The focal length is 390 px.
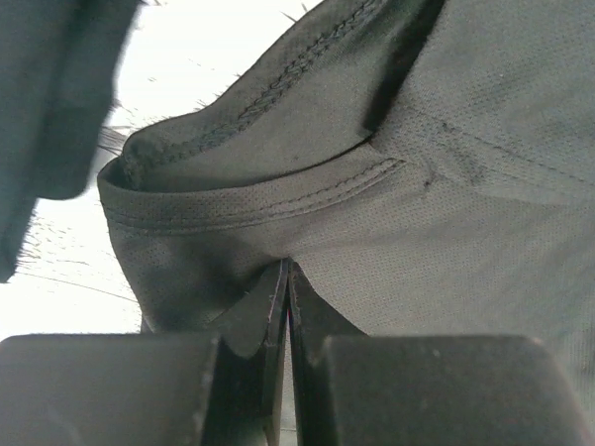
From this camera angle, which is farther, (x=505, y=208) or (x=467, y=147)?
(x=505, y=208)

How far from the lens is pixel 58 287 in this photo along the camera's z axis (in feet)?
0.477

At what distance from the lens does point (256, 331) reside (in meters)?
0.081

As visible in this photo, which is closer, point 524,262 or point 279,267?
point 279,267

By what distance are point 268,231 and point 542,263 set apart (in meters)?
0.115

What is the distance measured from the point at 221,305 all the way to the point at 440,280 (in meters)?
0.085

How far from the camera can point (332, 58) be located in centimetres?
10.7

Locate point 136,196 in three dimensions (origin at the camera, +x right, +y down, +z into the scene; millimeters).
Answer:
(-48, -8, 115)

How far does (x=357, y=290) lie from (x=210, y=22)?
10.2 centimetres

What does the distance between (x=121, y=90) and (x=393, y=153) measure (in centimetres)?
8.2

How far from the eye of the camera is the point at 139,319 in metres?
0.159

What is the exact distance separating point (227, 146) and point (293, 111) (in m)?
0.022

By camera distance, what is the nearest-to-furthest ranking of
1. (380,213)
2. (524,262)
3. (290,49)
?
(290,49)
(380,213)
(524,262)

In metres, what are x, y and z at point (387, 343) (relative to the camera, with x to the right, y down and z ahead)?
(0.008, 0.010, 0.033)

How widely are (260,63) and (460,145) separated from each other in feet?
0.209

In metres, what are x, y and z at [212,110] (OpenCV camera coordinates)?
(-0.025, -0.032, 0.111)

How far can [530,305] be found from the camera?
6.84 inches

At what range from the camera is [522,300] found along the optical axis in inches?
6.73

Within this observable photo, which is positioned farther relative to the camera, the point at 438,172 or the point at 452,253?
the point at 452,253

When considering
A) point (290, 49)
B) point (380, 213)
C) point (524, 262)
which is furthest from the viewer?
point (524, 262)

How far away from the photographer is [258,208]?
0.121m

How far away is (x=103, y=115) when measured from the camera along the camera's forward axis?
0.333 ft

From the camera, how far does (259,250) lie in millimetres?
131
